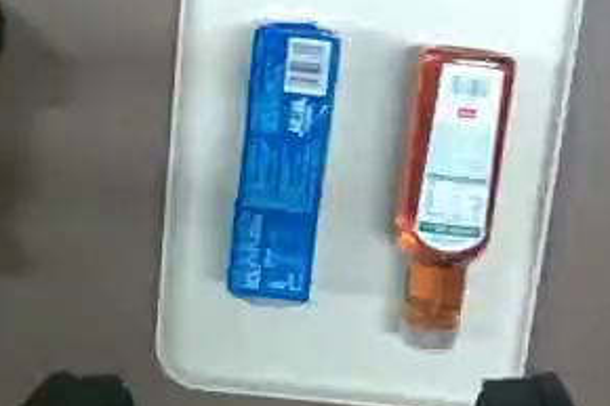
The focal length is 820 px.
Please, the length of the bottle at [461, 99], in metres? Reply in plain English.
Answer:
Looks like 0.201 meters.
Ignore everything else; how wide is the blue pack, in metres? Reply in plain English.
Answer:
My estimate is 0.053 meters.
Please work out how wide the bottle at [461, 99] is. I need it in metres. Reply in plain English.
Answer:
I'd say 0.059 meters.
